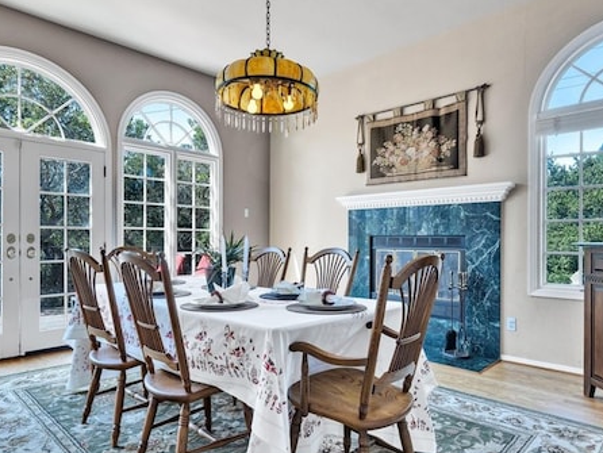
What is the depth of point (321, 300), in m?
2.065
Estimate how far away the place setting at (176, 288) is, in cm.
257.3
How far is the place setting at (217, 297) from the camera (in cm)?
212.3
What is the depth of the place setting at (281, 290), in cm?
243.2
